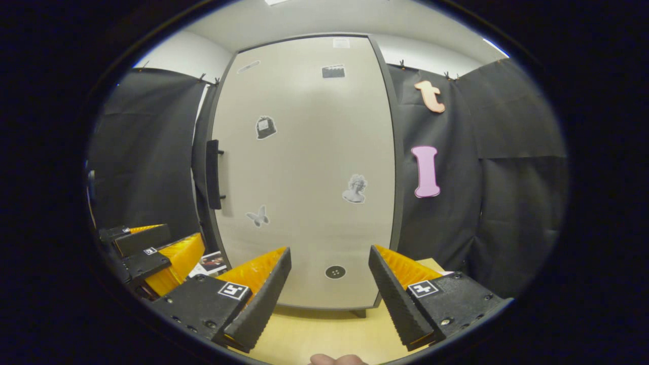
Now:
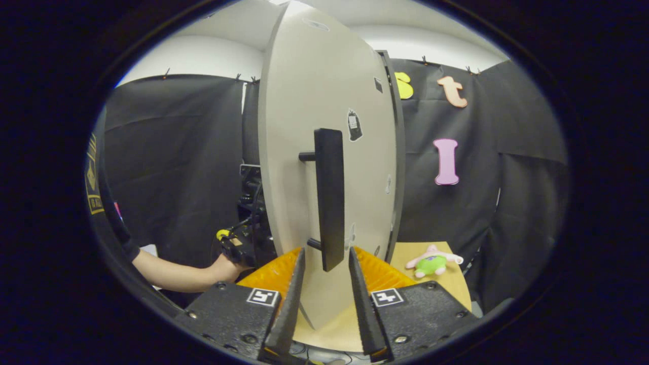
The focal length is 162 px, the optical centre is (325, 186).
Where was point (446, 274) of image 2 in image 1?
hidden
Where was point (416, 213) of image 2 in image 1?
hidden
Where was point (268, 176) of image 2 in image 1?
moved
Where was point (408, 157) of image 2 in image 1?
hidden
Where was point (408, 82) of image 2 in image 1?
hidden
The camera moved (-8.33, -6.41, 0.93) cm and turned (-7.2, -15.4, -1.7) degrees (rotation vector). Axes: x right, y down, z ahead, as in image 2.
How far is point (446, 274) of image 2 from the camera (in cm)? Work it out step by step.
Same point in image 1: hidden, so can't triangulate
Estimated depth ≈ 43.5 cm
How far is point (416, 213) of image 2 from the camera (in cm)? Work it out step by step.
Same point in image 1: hidden, so can't triangulate
Estimated depth ≈ 85.9 cm
